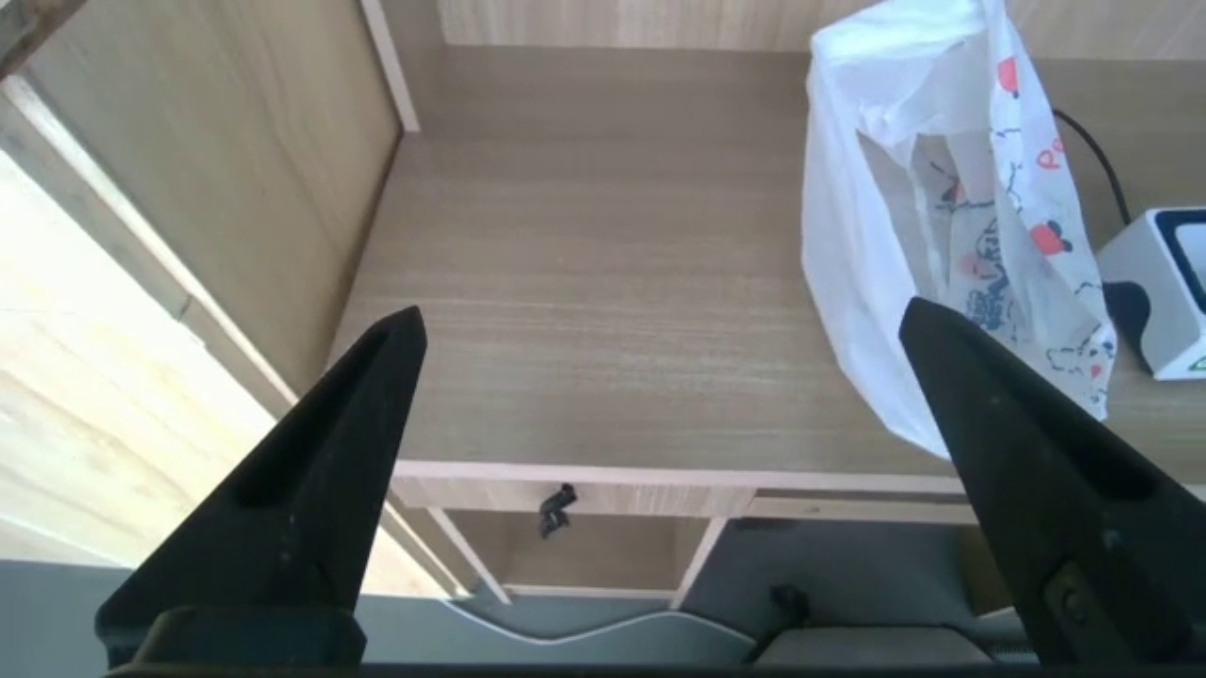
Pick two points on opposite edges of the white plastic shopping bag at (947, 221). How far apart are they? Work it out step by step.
True size ≈ 20.1 cm
Edges: (804, 262), (1072, 187)
Apparent size = √((1072 − 804)² + (262 − 187)²) = 278 px
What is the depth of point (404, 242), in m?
0.494
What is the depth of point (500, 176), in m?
0.537
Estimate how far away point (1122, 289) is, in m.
0.452
